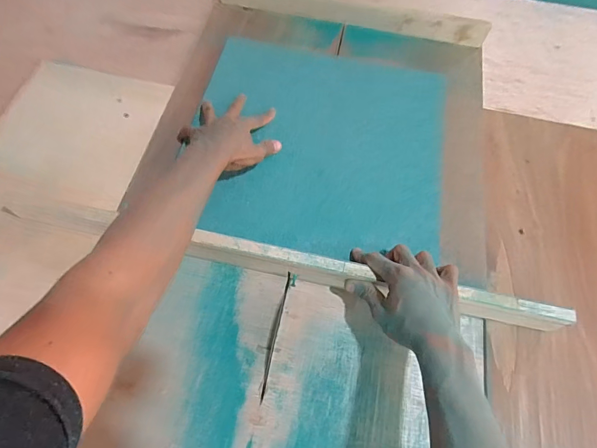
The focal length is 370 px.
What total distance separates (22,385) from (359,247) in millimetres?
403

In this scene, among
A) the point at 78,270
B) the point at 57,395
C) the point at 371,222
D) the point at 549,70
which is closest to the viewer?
the point at 57,395

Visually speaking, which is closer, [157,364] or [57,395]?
[57,395]

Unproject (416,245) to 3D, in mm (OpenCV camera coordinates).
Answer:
(162, 30, 521)

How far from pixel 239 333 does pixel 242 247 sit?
0.113 m

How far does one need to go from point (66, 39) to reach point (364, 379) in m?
0.762

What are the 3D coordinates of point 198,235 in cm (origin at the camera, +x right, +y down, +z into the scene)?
(-12.4, 1.5, 46.0)

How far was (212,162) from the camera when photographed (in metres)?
0.433

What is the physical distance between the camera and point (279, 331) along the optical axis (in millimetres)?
484

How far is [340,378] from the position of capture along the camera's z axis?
46.4 cm

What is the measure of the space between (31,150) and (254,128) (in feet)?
1.102

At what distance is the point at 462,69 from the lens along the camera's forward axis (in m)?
0.695

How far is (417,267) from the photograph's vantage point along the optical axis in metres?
0.444

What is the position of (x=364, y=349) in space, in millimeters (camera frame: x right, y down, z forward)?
(83, 161, 480)

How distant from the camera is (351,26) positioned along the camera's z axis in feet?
2.349

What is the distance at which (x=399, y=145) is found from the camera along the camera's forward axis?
0.590 metres

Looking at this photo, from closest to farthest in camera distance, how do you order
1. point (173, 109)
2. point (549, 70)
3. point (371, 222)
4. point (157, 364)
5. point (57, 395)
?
point (57, 395)
point (157, 364)
point (371, 222)
point (173, 109)
point (549, 70)

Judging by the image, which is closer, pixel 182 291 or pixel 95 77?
pixel 182 291

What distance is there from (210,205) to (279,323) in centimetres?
18.6

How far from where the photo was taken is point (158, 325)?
1.557ft

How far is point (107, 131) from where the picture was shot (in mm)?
585

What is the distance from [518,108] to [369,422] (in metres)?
0.579

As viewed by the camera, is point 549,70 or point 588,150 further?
point 549,70
